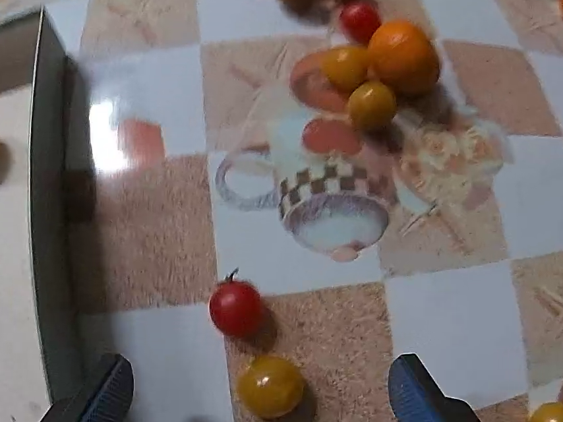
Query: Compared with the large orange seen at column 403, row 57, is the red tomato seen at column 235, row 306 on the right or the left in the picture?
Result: left
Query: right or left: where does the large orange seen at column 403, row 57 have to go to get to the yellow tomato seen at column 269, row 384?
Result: left
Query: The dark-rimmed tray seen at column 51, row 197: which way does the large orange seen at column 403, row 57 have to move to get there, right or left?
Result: left
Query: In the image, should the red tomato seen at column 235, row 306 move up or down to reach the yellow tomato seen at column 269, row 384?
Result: down
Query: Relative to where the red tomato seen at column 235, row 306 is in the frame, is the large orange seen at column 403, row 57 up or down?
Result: up
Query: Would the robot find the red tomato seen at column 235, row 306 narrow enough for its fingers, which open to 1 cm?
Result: No
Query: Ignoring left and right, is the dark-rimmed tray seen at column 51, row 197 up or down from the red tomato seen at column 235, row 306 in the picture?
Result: up
